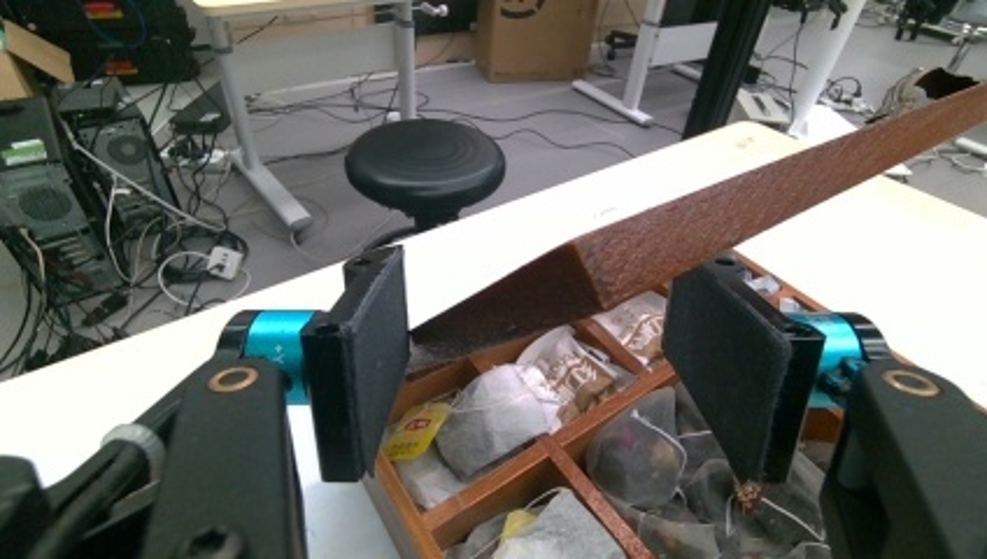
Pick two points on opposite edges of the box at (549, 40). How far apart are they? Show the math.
Real size: about 56.8 cm
Opposite edges: (476, 40), (590, 40)
Size in the image = 590 - 476 = 114 px
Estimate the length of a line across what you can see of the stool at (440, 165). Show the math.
Real size: about 29.3 cm
Opposite edges: (359, 193), (496, 146)
Size in the image = sqrt((496 - 359)^2 + (193 - 146)^2) = 145 px
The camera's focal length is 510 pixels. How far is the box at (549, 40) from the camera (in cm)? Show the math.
Depth = focal length * real size / size in the image = 510 * 56.8 / 114 = 254.1 cm
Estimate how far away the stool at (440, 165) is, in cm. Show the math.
Depth = focal length * real size / size in the image = 510 * 29.3 / 145 = 103.1 cm
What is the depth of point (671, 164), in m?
0.56
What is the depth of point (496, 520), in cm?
20.3
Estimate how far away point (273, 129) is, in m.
2.01
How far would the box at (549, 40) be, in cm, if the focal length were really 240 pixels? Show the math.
Depth = focal length * real size / size in the image = 240 * 56.8 / 114 = 119.6 cm
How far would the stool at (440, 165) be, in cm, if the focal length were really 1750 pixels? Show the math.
Depth = focal length * real size / size in the image = 1750 * 29.3 / 145 = 353.6 cm
